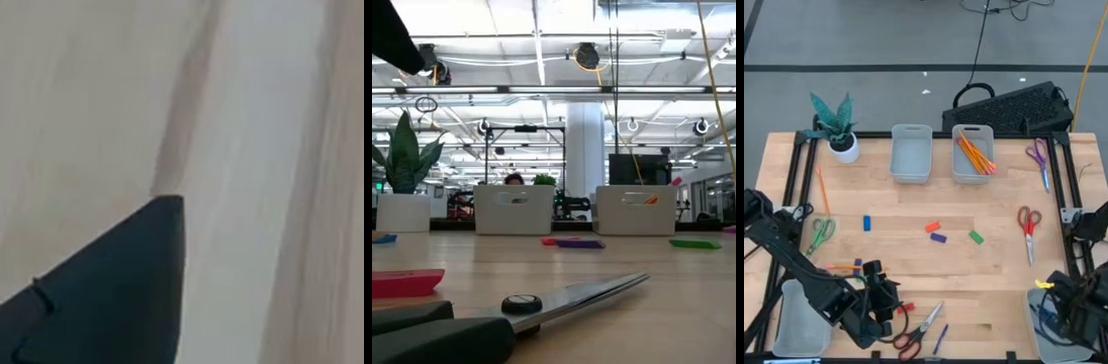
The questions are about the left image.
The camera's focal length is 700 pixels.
> What is the distance between the camera and the spot at (321, 282)? Roughly is fine.
9 in.
> Could you estimate how far the spot at (146, 13) is from the camera? Roughly is fine.
10 in.
> At what distance from the camera does the spot at (219, 202) appear? Roughly is fine.
9 in.
